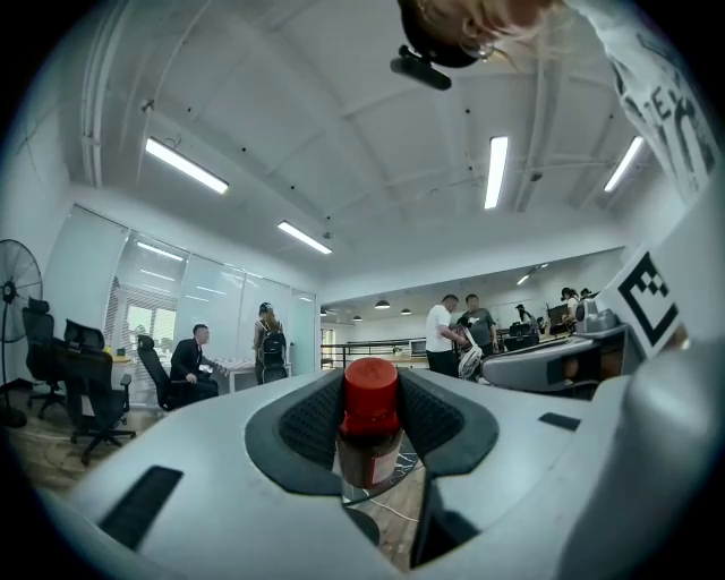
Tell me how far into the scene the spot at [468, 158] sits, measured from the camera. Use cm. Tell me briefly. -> The camera is 214 cm from the spot at [468, 158].
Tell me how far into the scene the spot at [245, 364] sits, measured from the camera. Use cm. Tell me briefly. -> The camera is 203 cm from the spot at [245, 364].
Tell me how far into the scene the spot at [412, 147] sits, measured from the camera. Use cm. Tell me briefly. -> The camera is 220 cm from the spot at [412, 147].
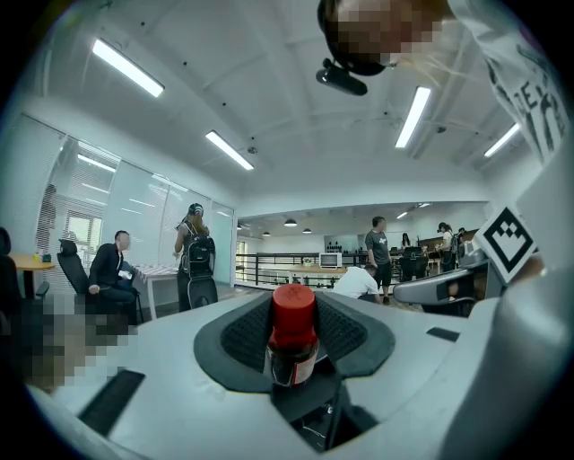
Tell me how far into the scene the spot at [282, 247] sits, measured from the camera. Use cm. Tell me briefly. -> The camera is 551 cm from the spot at [282, 247].
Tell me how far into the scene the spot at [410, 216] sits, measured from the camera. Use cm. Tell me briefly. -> The camera is 450 cm from the spot at [410, 216].
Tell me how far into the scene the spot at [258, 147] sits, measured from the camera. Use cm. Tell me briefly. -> The camera is 318 cm from the spot at [258, 147].
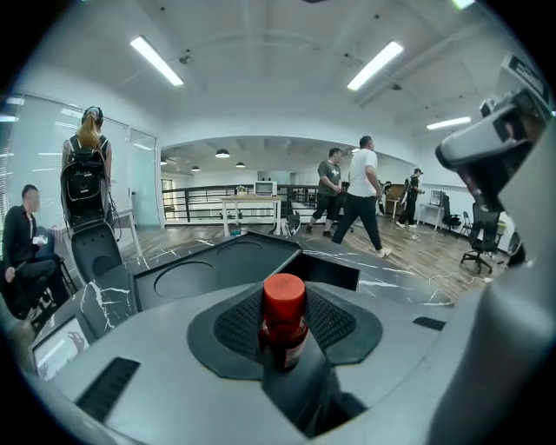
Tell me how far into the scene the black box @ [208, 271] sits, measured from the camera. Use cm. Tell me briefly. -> The camera is 16 cm from the black box @ [208, 271].
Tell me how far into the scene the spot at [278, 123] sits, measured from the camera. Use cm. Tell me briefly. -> The camera is 264 cm from the spot at [278, 123].
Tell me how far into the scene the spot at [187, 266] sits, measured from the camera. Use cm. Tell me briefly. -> The camera is 17 cm from the spot at [187, 266].
